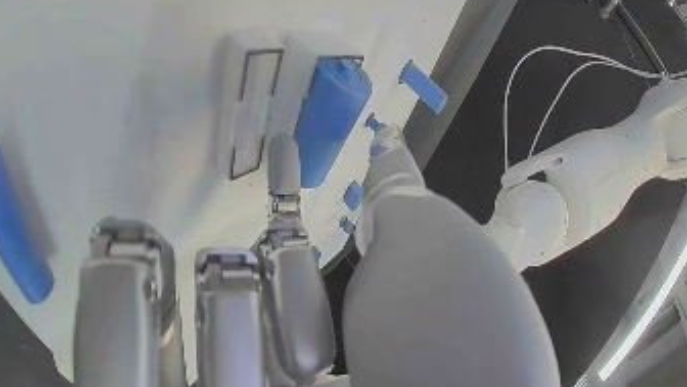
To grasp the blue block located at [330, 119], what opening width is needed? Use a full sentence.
The blue block located at [330, 119] is approximately 2.7 centimeters in width.
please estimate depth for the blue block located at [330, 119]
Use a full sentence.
The blue block located at [330, 119] has a depth from the camera of 13.5 centimeters.
